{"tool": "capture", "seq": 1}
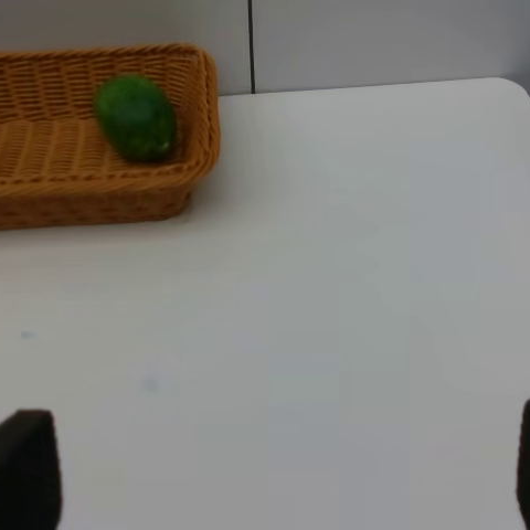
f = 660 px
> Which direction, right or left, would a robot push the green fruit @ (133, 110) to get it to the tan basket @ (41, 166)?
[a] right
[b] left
[b] left
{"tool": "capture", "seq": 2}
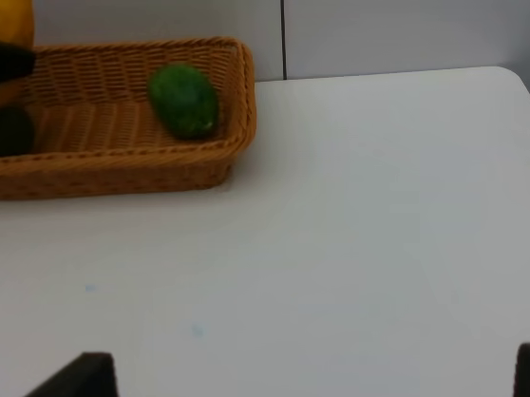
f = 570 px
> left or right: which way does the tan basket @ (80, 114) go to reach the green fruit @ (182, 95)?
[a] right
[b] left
[a] right
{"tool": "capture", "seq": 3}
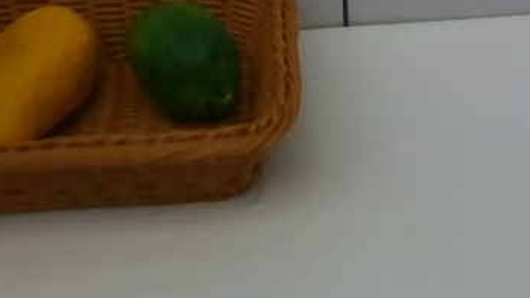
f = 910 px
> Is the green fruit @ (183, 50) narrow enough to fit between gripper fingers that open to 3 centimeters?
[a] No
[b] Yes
[a] No
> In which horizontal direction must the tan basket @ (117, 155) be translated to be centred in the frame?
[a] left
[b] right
[b] right
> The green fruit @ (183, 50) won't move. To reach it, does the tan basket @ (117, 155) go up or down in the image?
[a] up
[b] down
[a] up
